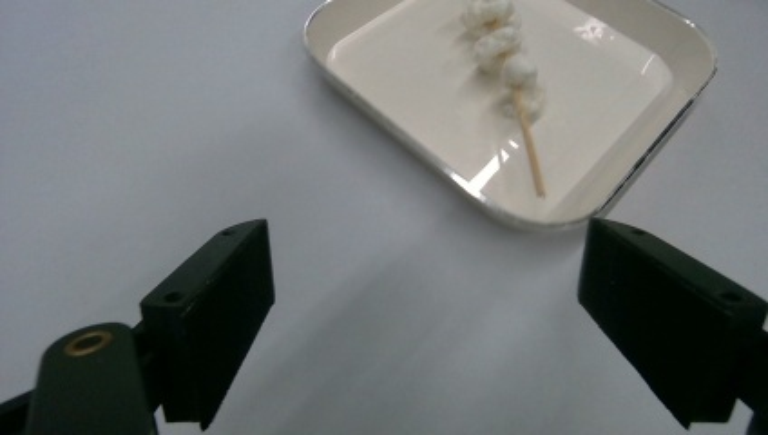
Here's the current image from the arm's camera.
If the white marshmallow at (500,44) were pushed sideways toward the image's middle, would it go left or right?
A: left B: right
A
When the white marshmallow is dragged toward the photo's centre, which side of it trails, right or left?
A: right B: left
A
